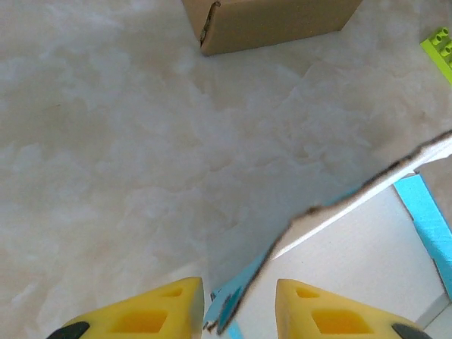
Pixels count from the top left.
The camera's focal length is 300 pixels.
Which of right or left would make the claim 'the green toy brick at (441, 47) isn't on the gripper's ___' the truth, judging by the camera view? -> Left
If the gripper must move away from the green toy brick at (441, 47), should it shift right or left in this view? -> Left
